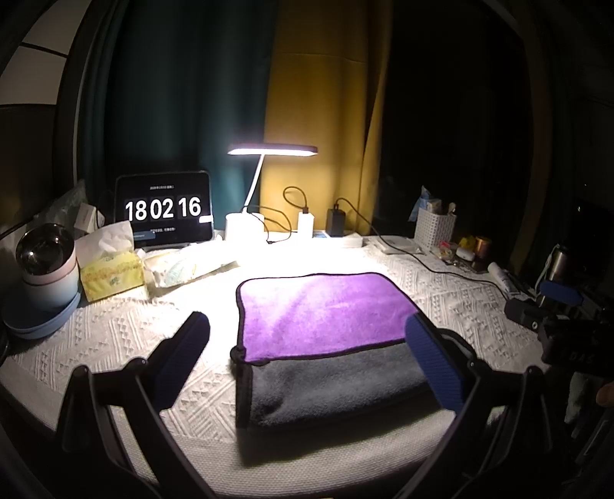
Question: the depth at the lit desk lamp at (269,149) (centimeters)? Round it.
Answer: Looks like 35 centimeters.

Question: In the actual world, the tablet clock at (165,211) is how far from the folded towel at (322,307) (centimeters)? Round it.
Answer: About 41 centimeters, straight-line.

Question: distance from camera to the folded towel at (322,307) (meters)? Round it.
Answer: 0.36 meters, roughly.

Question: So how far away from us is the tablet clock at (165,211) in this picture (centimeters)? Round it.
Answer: Somewhere near 47 centimeters.

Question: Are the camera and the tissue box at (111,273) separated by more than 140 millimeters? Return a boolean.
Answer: True

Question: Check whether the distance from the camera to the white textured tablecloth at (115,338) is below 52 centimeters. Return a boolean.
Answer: True

